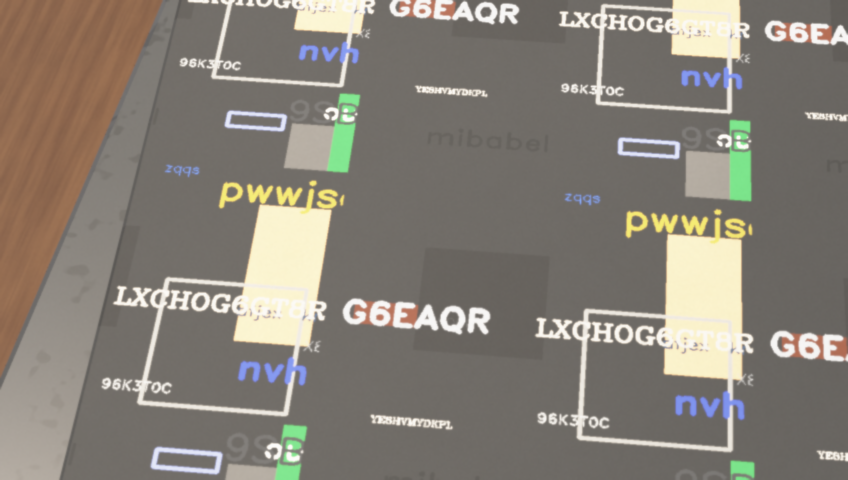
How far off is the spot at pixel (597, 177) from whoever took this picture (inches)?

14.4 inches

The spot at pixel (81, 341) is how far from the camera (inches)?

16.5 inches

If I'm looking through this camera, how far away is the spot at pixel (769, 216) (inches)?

14.1 inches

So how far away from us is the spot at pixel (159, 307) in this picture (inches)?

13.7 inches

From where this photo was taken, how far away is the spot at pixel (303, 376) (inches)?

13.3 inches

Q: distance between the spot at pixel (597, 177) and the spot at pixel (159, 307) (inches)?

3.6 inches

